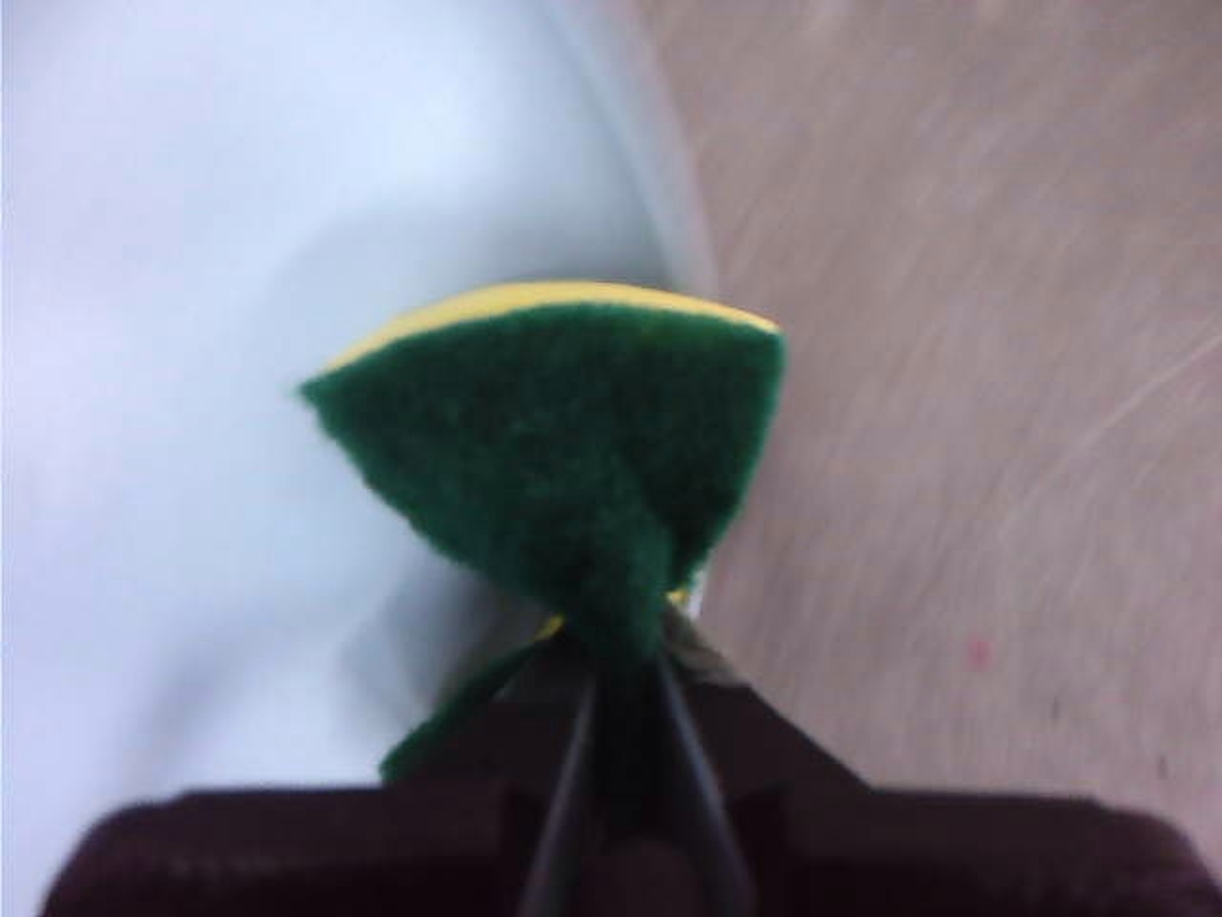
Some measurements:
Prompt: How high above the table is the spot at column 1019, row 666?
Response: 0 mm

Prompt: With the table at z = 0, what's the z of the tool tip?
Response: 136 mm

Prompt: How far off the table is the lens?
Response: 265 mm

